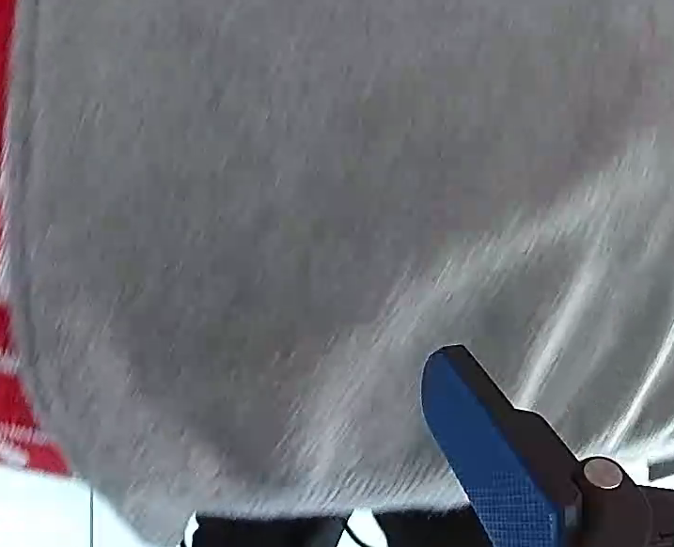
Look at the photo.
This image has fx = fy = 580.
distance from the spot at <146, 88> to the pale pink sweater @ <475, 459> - can't see any pale pink sweater
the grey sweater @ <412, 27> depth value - 11.7 centimetres
